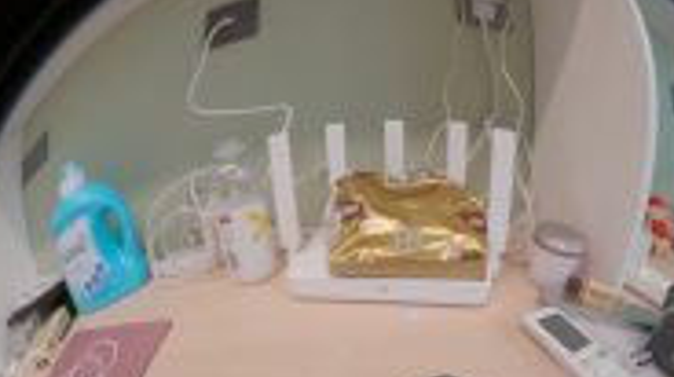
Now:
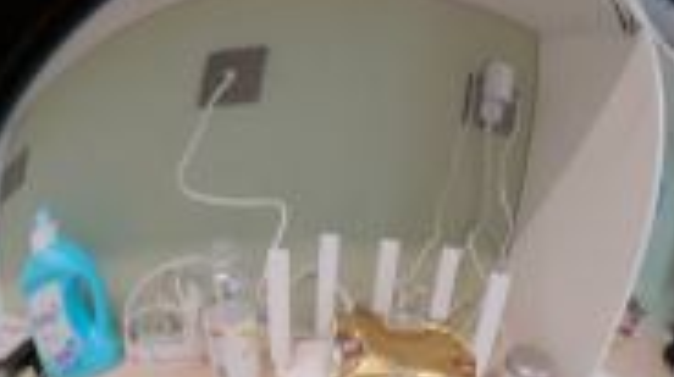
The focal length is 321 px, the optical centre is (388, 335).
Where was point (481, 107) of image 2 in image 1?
[473, 9]
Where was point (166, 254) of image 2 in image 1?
[188, 175]
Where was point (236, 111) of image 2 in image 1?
[237, 46]
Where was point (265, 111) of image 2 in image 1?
[265, 40]
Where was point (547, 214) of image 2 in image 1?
[560, 95]
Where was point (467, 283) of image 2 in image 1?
hidden
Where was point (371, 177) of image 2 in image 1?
[374, 75]
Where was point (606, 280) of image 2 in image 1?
[625, 141]
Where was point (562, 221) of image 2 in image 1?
[574, 97]
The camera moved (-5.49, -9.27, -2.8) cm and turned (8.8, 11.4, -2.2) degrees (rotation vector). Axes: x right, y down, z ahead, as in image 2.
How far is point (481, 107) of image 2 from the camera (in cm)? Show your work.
Match in image 1: (473, 9)
Lens distortion: too large to triangulate
Depth ≈ 36.6 cm
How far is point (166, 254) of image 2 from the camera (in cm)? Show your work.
Match in image 1: (188, 175)
Lens distortion: too large to triangulate
Depth ≈ 38.1 cm
